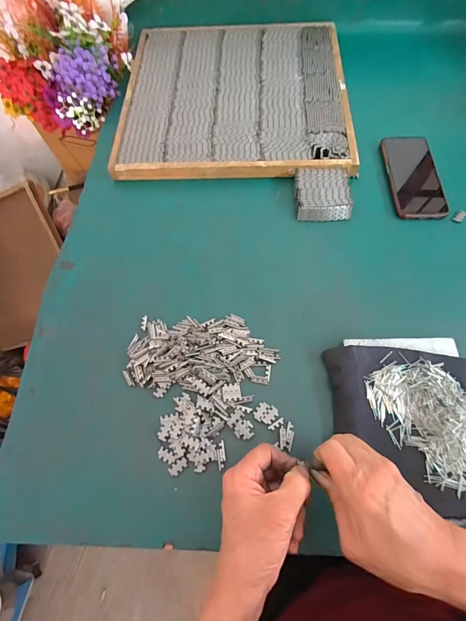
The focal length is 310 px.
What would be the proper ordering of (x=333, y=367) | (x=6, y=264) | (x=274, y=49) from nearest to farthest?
(x=333, y=367) < (x=274, y=49) < (x=6, y=264)

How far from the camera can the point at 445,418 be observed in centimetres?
34.7

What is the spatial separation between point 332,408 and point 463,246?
0.313 m

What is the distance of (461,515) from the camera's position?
316 millimetres

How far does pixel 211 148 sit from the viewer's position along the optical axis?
1.673ft

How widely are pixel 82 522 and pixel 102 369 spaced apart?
0.550ft

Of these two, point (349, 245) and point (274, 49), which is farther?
point (274, 49)

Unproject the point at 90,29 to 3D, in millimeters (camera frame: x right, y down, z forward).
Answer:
(-265, -521, 578)

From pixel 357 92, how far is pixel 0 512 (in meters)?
0.861

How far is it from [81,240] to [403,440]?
0.503 metres

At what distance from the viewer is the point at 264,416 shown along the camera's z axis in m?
0.367

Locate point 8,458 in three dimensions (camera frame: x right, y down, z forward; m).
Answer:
(-0.255, 0.168, 0.354)

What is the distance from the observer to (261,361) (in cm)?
39.3

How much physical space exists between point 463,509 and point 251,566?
0.232 m

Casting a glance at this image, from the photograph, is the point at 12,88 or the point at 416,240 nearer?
the point at 416,240

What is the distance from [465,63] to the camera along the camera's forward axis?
61.2cm

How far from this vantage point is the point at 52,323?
429 mm

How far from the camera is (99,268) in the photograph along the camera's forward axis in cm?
46.8

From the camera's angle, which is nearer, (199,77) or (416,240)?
(416,240)

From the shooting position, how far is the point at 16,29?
0.570 meters

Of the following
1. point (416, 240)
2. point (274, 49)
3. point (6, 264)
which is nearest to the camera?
point (416, 240)

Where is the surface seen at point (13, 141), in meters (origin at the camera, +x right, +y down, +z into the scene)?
(-0.612, -0.470, 0.869)
